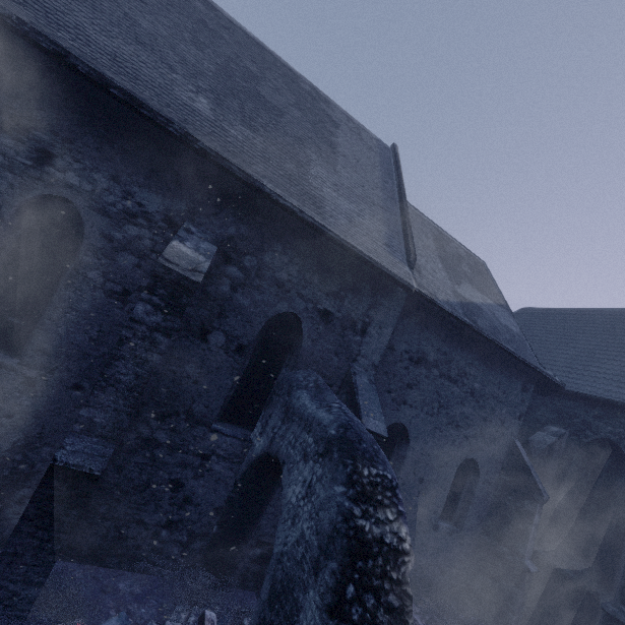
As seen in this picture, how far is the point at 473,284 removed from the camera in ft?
37.3

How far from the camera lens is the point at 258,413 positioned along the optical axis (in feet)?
22.4

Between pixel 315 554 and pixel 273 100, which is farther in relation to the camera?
pixel 273 100

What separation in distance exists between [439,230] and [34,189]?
12.5m

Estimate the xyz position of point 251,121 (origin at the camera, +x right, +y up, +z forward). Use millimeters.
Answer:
(-1383, 4324, 7407)

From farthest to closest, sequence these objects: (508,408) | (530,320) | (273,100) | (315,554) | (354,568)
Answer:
(530,320)
(508,408)
(273,100)
(315,554)
(354,568)

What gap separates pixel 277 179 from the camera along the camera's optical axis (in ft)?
21.9

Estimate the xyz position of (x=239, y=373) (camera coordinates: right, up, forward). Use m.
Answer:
(-1.51, -1.26, 6.65)

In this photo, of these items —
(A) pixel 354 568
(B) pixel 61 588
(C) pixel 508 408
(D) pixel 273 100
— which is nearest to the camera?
(A) pixel 354 568

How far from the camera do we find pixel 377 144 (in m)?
11.9

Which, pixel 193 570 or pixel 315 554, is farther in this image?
pixel 193 570

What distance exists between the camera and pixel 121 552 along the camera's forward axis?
5.53 m

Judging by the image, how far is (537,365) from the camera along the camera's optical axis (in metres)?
9.80

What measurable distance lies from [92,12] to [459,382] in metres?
11.5

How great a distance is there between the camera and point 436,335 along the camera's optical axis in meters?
8.70

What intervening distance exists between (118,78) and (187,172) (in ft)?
5.48

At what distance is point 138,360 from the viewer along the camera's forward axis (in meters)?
4.65

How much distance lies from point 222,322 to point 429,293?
5.21 metres

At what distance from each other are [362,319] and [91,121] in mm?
6130

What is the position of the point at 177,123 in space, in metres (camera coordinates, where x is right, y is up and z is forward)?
(-2.25, 3.15, 5.43)

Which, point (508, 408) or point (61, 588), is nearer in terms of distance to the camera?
point (61, 588)

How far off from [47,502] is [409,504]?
7804 mm

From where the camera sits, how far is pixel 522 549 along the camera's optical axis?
874 cm
